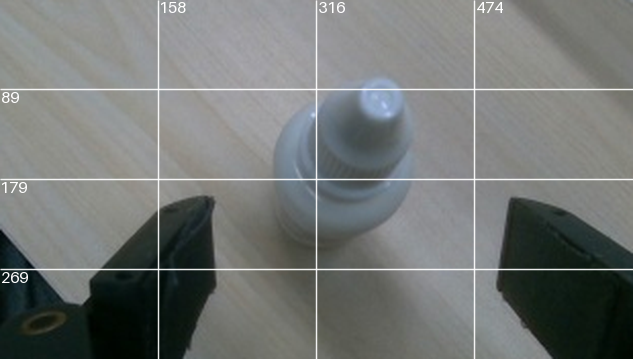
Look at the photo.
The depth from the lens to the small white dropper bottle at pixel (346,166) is 0.073 m.
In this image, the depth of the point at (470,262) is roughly 0.145 m.
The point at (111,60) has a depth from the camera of 0.148 m.
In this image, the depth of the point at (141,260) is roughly 0.070 m.
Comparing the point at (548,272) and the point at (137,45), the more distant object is the point at (137,45).
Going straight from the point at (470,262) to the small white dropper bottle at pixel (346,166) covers 0.091 m.
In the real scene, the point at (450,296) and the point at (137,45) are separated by 0.133 m, point to point.
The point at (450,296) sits 0.143 m from the camera.
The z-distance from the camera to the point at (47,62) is 0.146 m.
